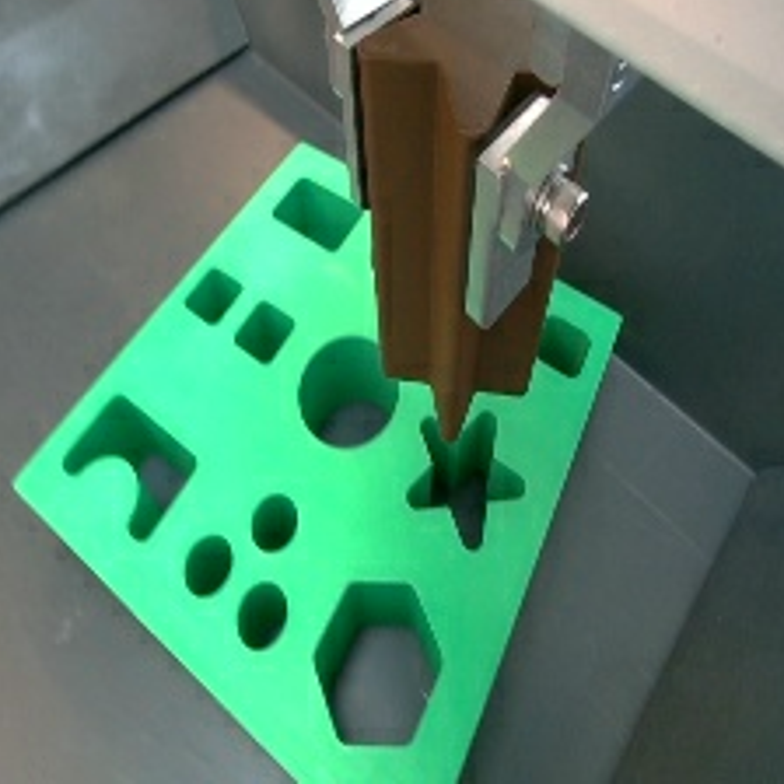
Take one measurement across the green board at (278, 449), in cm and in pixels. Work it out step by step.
True span ≈ 23.1 cm
Opposite edges: (114, 360), (526, 585)
Span in pixels = sqrt((526 - 114)^2 + (585 - 360)^2) = 469 px
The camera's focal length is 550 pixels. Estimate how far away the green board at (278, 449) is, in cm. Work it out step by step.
Depth = focal length * true span / span in pixels = 550 * 23.1 / 469 = 27.1 cm
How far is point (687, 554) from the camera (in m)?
0.30
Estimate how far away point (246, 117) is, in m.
0.48
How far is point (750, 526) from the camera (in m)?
0.29
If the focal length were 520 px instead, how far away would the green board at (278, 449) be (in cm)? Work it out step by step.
Depth = focal length * true span / span in pixels = 520 * 23.1 / 469 = 25.6 cm
